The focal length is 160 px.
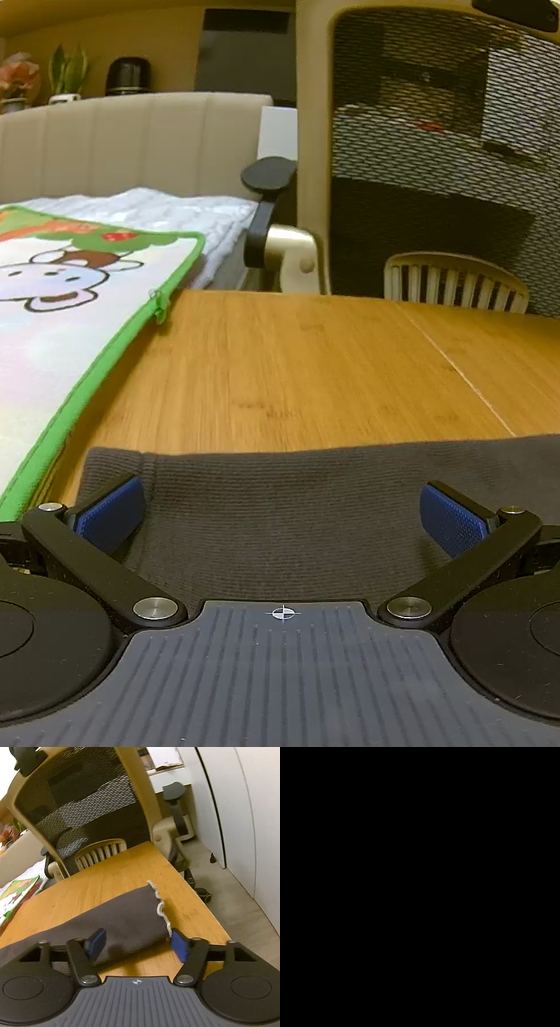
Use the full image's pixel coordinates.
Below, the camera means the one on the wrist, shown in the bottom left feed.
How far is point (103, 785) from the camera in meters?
0.368

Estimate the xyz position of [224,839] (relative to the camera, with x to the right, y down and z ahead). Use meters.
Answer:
(0.544, -0.310, 0.914)

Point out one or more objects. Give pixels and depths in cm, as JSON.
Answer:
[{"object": "garment", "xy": [118, 917], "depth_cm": 18.5}]

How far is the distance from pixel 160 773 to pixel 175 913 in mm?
1275

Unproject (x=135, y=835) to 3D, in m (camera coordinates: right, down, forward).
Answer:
(-0.014, -0.152, 0.464)

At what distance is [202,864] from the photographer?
1221 mm

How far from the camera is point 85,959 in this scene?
7.0 centimetres

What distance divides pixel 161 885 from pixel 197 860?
115.8 centimetres

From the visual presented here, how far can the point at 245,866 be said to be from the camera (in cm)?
74.5

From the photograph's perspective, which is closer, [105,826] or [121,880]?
[121,880]

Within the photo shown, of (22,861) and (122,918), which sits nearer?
(122,918)

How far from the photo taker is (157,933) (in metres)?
0.157

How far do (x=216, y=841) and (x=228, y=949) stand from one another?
3.789 ft

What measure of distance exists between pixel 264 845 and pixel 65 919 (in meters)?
0.726

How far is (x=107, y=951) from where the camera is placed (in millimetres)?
159

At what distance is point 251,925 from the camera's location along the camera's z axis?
2.101 feet

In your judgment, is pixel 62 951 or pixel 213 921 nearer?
pixel 62 951

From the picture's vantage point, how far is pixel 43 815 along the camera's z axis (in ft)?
1.413
